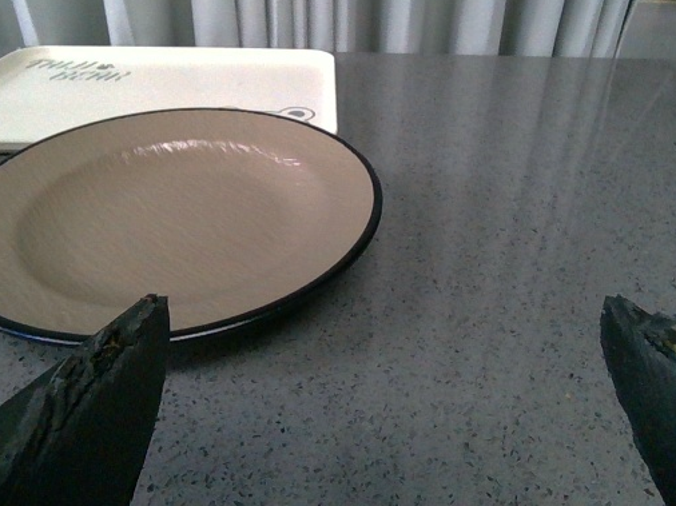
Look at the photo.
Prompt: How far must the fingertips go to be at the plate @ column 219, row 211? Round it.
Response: 24 cm.

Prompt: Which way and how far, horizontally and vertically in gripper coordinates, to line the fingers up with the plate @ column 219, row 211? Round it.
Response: Left 8 cm and down 10 cm.

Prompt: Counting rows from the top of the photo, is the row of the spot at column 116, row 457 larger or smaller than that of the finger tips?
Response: Larger.

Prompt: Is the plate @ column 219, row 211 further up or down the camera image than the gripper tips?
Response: Up.

